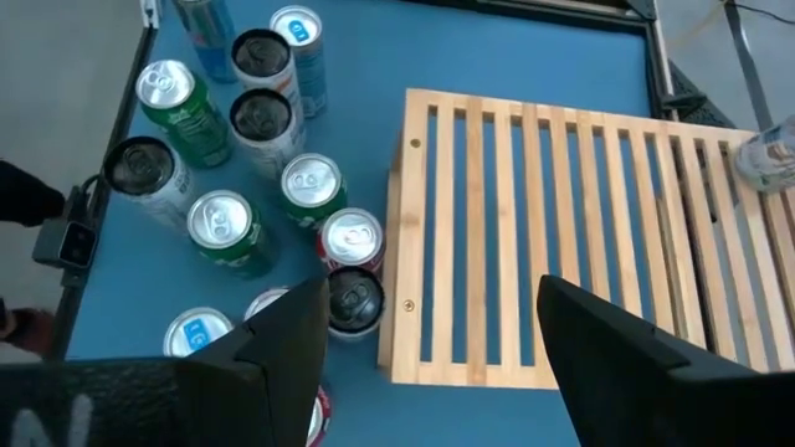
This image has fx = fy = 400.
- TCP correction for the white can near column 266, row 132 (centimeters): left by 13.1, then up by 0.9
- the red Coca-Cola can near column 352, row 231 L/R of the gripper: left
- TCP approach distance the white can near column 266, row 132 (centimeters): 26.3
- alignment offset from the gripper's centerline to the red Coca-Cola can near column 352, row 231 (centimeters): left by 5.7, then down by 7.9
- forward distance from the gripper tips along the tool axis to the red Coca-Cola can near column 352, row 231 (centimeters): 24.6
